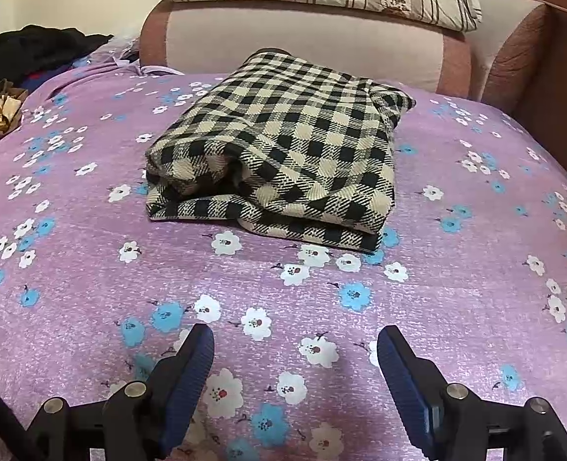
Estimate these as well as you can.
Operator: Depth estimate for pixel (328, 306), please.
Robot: ~17.9 centimeters
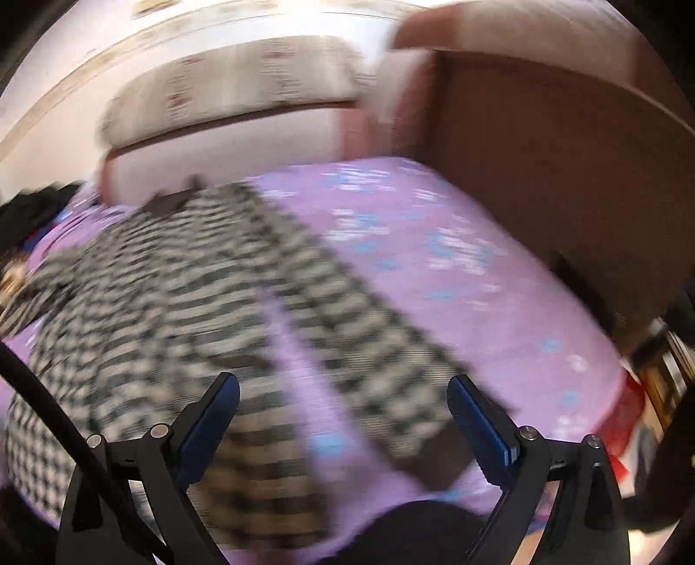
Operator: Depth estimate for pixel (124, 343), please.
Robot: ~22.5 centimeters
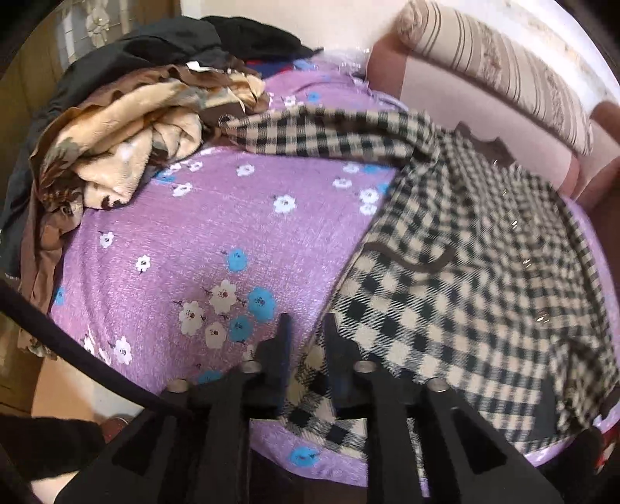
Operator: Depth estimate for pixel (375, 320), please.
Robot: ~16.5 centimeters
